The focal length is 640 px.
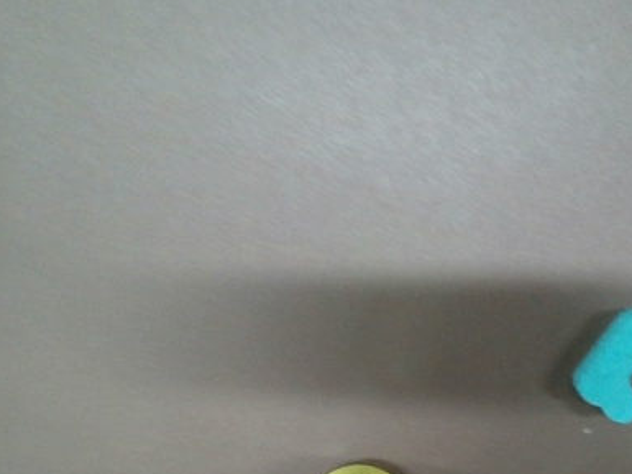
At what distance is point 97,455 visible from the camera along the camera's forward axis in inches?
6.97

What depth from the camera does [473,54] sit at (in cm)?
15.4

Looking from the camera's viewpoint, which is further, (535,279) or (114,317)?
(114,317)

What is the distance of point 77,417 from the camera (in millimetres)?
178

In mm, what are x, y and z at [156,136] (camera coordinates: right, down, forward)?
(-40, -25, 170)

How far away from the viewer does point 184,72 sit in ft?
0.553

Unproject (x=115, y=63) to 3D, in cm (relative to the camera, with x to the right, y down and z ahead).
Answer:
(-5.0, -4.3, 17.2)

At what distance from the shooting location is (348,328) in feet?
0.532

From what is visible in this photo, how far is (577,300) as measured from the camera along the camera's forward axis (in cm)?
15.1

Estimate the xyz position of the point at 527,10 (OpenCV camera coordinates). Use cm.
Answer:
(5.0, -5.4, 15.1)

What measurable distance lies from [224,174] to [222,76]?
0.024 metres

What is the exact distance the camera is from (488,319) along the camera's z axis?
15.5 centimetres

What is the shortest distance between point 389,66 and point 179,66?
0.053m

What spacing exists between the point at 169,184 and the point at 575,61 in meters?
0.105

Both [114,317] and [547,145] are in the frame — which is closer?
[547,145]

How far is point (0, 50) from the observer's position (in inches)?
7.00

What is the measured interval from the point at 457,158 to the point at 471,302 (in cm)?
3.6

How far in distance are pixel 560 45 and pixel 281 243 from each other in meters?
0.083

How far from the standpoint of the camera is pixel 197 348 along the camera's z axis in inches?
6.71

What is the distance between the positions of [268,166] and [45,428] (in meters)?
0.095

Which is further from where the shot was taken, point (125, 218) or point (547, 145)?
point (125, 218)
